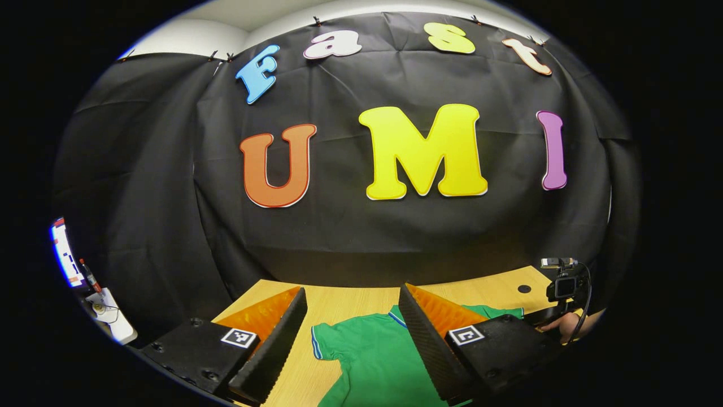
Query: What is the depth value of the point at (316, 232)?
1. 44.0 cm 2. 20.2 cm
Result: 1
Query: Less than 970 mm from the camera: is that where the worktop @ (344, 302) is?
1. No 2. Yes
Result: 2
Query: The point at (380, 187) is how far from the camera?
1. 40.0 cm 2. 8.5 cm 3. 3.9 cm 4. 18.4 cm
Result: 1
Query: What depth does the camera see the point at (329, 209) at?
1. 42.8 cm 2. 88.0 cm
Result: 1
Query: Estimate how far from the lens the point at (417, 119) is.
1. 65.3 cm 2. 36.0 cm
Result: 2
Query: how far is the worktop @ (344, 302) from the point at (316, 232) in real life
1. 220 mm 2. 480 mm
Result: 1
